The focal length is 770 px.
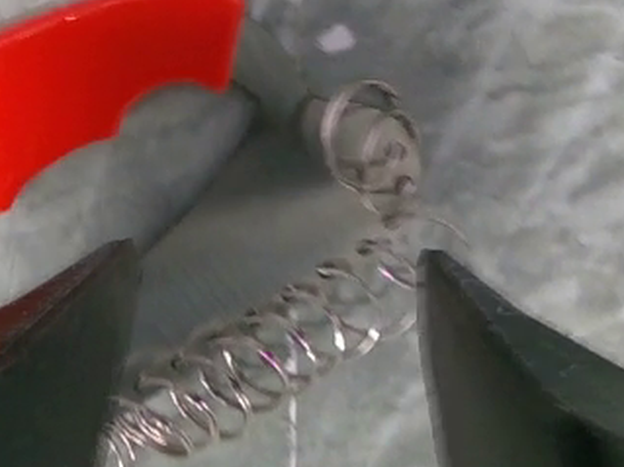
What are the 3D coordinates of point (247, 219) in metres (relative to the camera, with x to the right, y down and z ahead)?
(-0.014, -0.003, 0.168)

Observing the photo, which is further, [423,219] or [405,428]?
[405,428]

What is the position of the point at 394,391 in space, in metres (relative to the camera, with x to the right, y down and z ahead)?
(0.022, 0.042, 0.209)

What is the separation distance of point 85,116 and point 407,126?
67 mm

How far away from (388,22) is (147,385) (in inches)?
3.90

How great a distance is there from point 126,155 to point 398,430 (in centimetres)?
11.3

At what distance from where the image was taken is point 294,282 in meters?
0.181

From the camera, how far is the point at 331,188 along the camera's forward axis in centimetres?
17.0

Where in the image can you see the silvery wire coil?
[270, 350]

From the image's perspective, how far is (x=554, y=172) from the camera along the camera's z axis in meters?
0.186

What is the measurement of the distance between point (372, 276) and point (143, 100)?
7.1cm

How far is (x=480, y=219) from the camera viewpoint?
0.187 metres

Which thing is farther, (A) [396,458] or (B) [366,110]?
(A) [396,458]

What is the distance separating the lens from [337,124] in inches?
5.94

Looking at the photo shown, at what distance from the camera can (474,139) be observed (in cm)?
17.5

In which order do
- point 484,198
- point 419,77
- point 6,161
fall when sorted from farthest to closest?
point 484,198, point 419,77, point 6,161

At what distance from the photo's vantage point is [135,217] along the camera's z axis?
161 mm

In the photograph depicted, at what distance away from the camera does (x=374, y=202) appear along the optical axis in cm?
16.3
